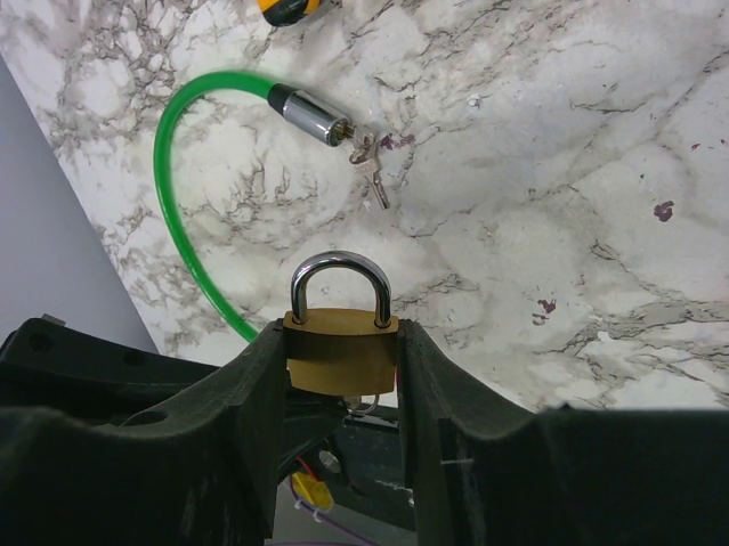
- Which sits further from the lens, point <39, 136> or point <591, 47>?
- Point <39, 136>.
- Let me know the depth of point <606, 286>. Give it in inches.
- 9.1 inches.
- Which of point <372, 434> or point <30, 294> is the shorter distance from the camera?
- Point <372, 434>.
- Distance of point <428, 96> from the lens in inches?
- 9.7 inches.
